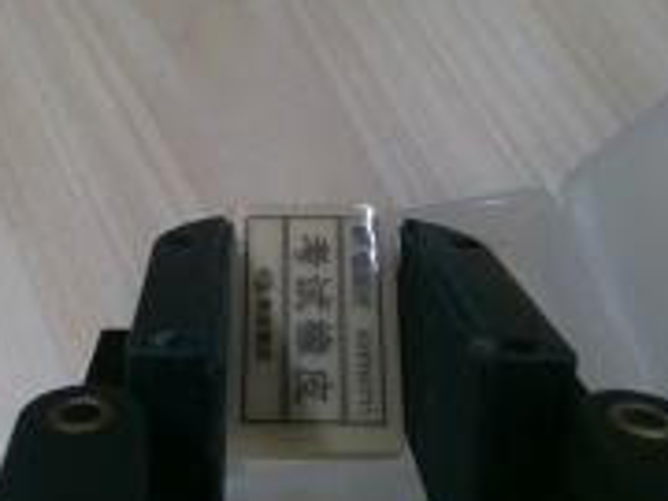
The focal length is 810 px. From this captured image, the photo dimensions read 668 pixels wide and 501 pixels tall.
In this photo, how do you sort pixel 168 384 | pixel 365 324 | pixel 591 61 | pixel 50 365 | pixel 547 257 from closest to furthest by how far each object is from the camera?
pixel 168 384 → pixel 365 324 → pixel 50 365 → pixel 547 257 → pixel 591 61

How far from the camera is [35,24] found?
18.1cm

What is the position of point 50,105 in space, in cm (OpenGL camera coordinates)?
(-6.3, 3.2, -17.3)

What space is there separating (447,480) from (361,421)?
15 mm

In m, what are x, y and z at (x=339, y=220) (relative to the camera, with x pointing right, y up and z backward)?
(0.000, 0.004, -0.106)

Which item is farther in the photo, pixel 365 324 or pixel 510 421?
pixel 365 324

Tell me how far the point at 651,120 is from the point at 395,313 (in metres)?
0.099

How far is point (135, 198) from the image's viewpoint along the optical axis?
16.6 centimetres

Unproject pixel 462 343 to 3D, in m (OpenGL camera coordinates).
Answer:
(0.012, -0.009, -0.078)

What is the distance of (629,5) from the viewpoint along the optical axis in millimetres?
200

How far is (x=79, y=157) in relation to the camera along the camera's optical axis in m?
0.169

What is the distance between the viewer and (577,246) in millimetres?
173

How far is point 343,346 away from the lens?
0.317 feet

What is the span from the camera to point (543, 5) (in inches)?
7.76

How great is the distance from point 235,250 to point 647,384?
0.096 meters

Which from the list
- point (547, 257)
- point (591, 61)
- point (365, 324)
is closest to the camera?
point (365, 324)

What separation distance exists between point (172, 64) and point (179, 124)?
0.016m

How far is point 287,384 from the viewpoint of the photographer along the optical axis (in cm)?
9.5

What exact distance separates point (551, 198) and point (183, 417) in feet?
0.401

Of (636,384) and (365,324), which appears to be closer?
(365,324)

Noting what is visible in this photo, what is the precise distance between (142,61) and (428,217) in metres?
0.073

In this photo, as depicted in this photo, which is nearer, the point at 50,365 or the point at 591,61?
the point at 50,365

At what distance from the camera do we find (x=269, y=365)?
0.095m
